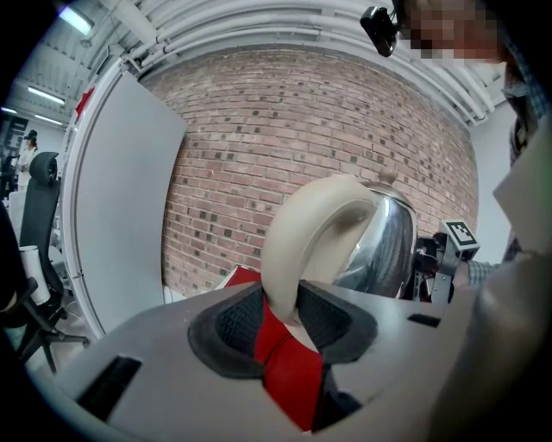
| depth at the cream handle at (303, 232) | 3.6 in |
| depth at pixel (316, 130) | 23.5 in |
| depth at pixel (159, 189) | 22.0 in |
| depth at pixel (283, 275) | 3.7 in |
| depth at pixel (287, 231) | 3.6 in |
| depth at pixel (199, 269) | 27.2 in |
